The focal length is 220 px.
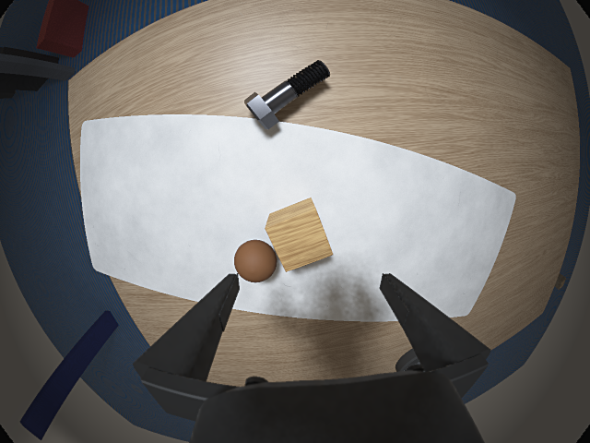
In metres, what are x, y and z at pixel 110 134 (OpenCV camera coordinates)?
(-0.222, -0.105, 0.188)

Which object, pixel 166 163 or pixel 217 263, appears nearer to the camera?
pixel 166 163

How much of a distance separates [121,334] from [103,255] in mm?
2039

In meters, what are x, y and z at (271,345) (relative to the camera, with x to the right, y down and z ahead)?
(-0.034, 0.179, 0.287)

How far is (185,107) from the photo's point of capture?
0.620ft

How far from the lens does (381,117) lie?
19.7 centimetres

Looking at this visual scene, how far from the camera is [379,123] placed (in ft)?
0.652

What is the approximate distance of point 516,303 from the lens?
300mm

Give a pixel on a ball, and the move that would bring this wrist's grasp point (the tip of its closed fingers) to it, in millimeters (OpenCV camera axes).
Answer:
[255, 260], offset (-44, 3, 83)

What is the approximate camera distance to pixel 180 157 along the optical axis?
0.203 metres

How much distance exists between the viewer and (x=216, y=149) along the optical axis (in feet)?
0.663

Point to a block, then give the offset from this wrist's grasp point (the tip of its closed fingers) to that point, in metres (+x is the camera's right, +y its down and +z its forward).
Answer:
(298, 234), offset (-0.006, -0.021, 0.071)

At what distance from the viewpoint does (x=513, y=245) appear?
25.1 cm

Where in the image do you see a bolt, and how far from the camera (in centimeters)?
(285, 93), 16.5 centimeters

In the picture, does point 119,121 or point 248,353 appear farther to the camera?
point 248,353

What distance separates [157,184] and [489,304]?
562mm

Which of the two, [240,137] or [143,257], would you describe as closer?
[240,137]

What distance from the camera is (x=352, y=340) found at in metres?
0.287

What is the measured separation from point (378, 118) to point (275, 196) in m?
0.132

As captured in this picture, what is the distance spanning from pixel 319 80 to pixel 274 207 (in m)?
0.129
